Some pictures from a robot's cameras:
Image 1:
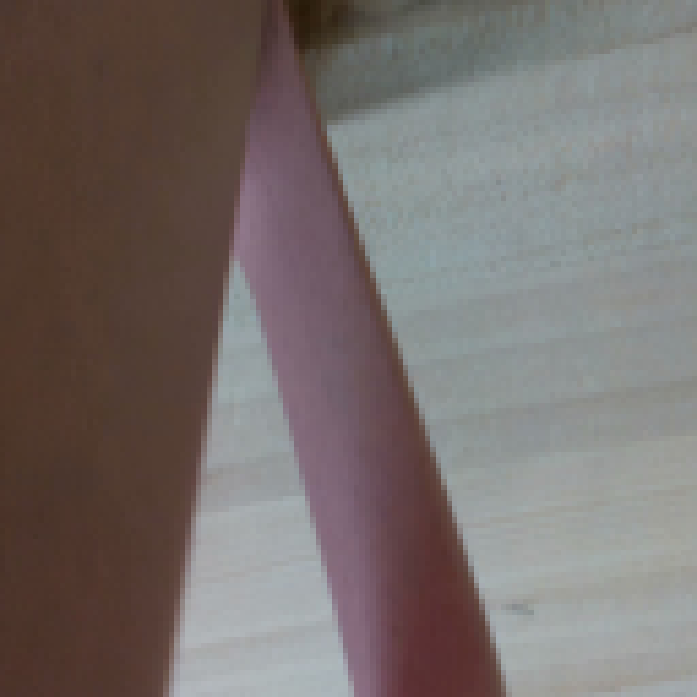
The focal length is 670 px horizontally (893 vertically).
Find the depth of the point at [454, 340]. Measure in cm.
12.8
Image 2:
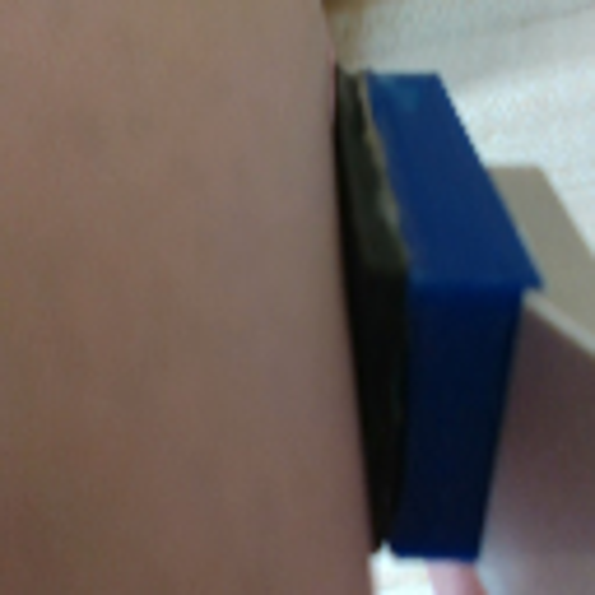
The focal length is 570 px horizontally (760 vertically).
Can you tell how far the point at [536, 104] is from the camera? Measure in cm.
12.4
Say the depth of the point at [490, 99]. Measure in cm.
12.4
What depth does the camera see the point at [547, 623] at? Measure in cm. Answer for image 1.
16.7
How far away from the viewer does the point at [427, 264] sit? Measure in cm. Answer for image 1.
12.0
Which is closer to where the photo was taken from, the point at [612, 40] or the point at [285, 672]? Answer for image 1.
point at [612, 40]
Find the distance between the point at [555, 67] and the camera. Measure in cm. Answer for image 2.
12.1
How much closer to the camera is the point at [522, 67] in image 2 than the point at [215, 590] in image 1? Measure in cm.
3.7
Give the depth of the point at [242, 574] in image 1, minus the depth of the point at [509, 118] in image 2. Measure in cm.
3.1
